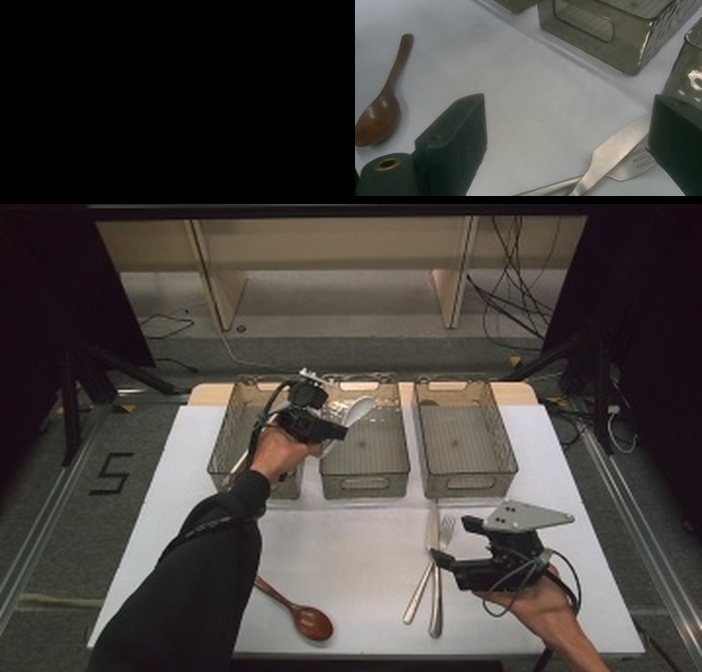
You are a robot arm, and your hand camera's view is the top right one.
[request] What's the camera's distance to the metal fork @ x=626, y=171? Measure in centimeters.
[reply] 20.6 cm
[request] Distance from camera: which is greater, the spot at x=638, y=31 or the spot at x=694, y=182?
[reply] The spot at x=638, y=31
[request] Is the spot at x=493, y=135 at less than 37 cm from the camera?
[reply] Yep
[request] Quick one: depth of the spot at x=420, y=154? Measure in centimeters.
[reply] 6.9 cm
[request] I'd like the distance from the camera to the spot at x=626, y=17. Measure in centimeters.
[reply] 22.4 cm
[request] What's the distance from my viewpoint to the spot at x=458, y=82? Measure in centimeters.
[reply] 29.7 cm
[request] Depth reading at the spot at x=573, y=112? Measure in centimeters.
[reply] 25.2 cm
